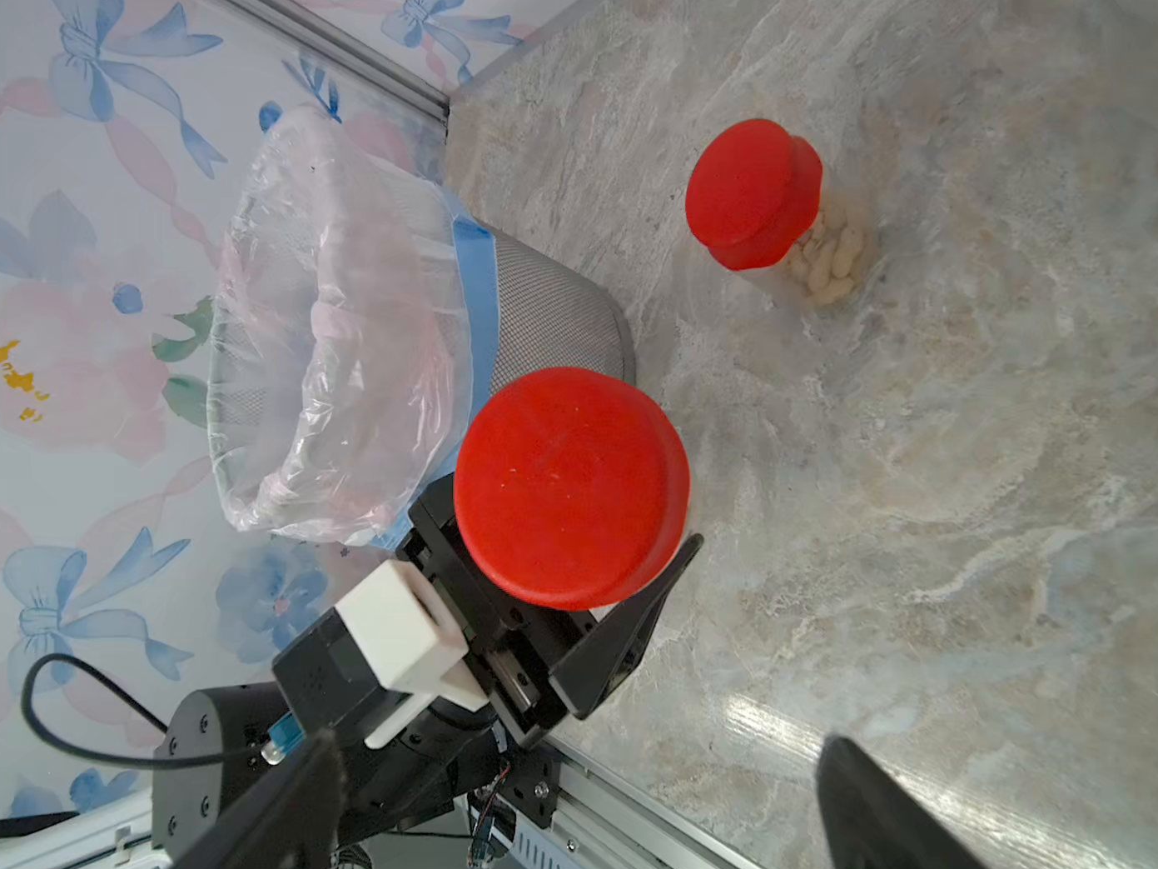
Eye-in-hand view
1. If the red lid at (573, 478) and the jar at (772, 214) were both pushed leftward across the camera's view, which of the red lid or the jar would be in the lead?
The red lid
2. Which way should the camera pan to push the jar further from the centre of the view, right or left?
Left
